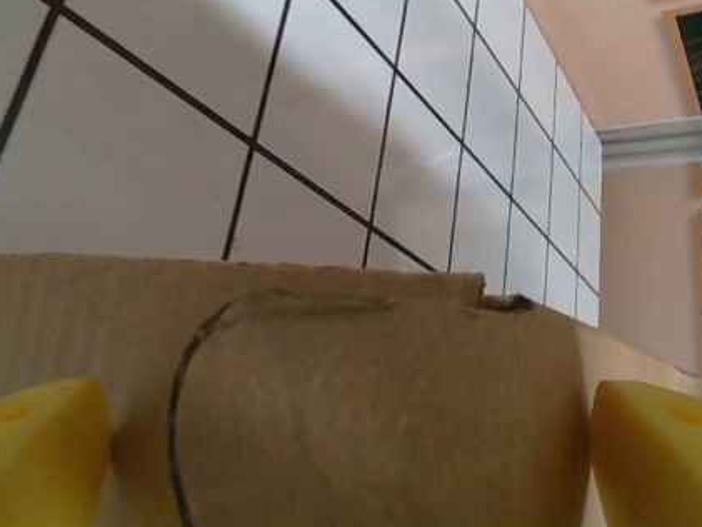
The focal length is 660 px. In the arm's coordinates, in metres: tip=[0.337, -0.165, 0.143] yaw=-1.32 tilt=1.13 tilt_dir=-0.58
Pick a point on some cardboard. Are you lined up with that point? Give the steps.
Cardboard: at (419, 411)
Going straight down, the gripper lands at: (346, 412)
Offset right in the image ≈ -0.007 m, after correcting for the viewing angle (in raw pixels, the point is right of the landing spot)
Offset up in the image ≈ 0.002 m
Image right, in the arm's axes = (cos(yaw), sin(yaw)) = (cos(-1.32), sin(-1.32)) = (0.248, -0.969)
Image up, in the arm's axes = (-sin(yaw), cos(yaw)) = (0.969, 0.248)
Move = offset right · image right + offset up · image up = -0.007 · (0.248, -0.969) + 0.002 · (0.969, 0.248) = (0.000, 0.007) m
New position = tip + move = (0.337, -0.165) + (0.000, 0.007) = (0.337, -0.158) m
Length of the move = √(0.000² + 0.007²) = 0.007 m
Lined up (within 0.02 m)? 0.007 < 0.02, so yes
